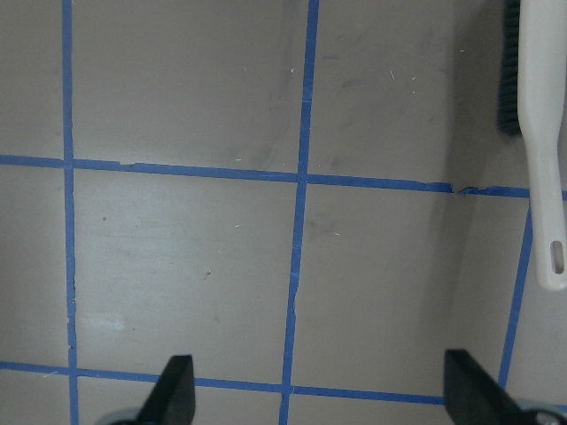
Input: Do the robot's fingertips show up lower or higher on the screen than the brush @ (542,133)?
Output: Lower
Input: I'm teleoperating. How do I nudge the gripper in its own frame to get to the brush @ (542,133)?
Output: Right by 207 millimetres, up by 107 millimetres and forward by 206 millimetres
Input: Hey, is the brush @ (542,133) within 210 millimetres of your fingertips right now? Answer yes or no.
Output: No
